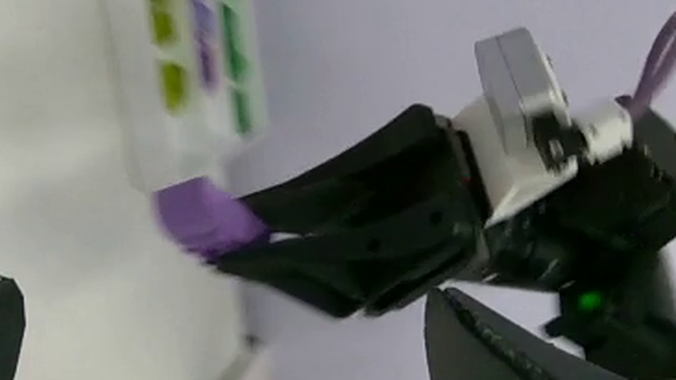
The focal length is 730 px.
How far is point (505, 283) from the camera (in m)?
0.41
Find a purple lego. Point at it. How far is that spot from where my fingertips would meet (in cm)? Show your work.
Where the fingertips would meet: at (221, 297), depth ≈ 14.9 cm
Purple lego: at (205, 220), depth ≈ 34.7 cm
Forward = object depth - fingertip depth = 34.7 - 14.9 = 19.8 cm
Right of the fingertips ≈ -1.5 cm
Down from the fingertips ≈ -1.3 cm
Straight-line distance = √(forward² + right² + down²) = √(19.8² + (-1.5)² + (-1.3)²) = 19.9 cm
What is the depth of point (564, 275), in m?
0.41
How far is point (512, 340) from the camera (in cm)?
11.2
